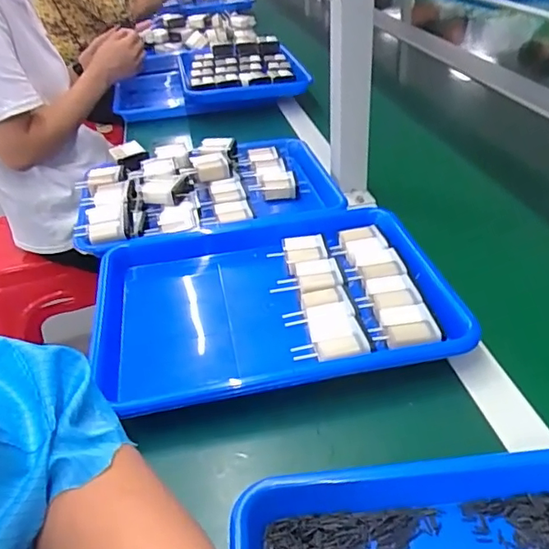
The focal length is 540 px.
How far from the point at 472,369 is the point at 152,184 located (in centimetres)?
44.5

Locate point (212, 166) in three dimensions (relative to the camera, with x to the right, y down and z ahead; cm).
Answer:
(-8.6, -14.9, 74.3)

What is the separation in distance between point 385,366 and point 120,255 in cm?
32.1

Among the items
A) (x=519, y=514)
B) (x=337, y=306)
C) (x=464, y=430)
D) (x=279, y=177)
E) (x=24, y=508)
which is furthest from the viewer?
(x=279, y=177)

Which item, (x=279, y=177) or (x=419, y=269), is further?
(x=279, y=177)

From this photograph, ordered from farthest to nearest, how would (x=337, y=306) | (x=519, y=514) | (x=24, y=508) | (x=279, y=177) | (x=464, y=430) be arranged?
1. (x=279, y=177)
2. (x=337, y=306)
3. (x=464, y=430)
4. (x=519, y=514)
5. (x=24, y=508)

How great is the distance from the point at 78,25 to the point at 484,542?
1922 mm

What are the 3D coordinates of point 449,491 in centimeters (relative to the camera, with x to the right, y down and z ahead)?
(11.6, 14.4, 35.9)

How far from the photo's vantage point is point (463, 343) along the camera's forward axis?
1.468 ft

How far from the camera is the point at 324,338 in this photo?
0.470 m

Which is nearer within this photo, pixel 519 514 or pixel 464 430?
pixel 519 514

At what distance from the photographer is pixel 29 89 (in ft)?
2.989

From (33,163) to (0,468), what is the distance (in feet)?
2.817

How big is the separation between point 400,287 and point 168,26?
1167 millimetres

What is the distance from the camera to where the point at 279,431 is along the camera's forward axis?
431 mm

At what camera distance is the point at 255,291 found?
562 mm

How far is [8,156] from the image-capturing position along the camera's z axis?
983 mm

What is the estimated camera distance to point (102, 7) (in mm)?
1721

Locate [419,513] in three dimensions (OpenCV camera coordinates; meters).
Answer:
(0.096, 0.158, 0.356)

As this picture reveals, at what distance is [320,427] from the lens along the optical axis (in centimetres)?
42.7

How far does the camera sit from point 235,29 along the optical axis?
4.376 feet

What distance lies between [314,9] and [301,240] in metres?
2.414

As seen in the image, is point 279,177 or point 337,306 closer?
point 337,306
